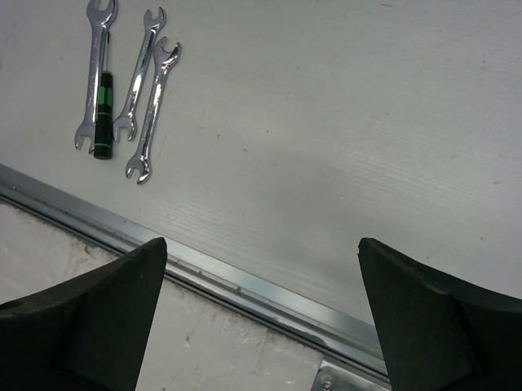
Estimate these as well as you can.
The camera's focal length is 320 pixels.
If this image were split down the middle into two tiles, which tile would hold the wrenches at x=136, y=89, right or left?
A) left
B) right
A

Would shifting the gripper slightly rightward, as seen by the camera, bring it nearer to the wrenches at x=136, y=89?
A) yes
B) no
B

